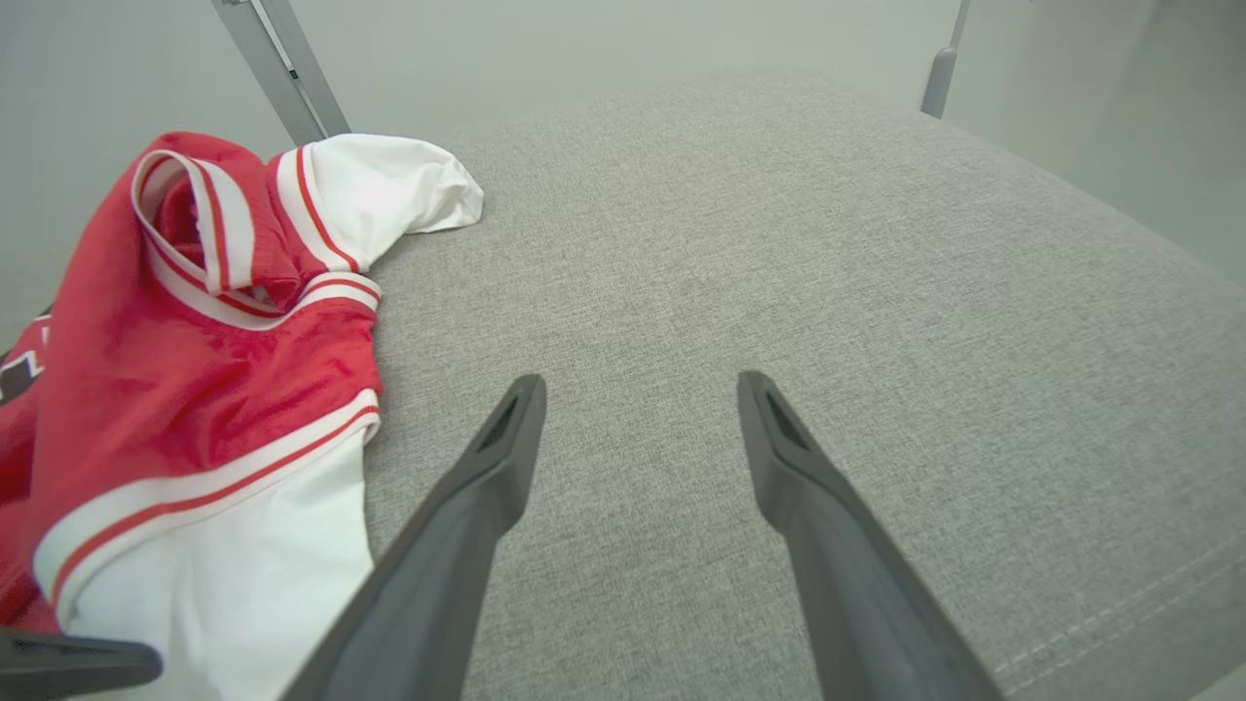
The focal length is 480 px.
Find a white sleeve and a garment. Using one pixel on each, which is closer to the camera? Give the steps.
White sleeve: at (395, 186), depth ≈ 25.4 cm
Garment: at (188, 424), depth ≈ 16.4 cm
Comparison: 16.4 < 25.4
Answer: garment
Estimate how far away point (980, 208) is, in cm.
24.0
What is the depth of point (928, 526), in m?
0.146
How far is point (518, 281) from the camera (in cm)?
22.6
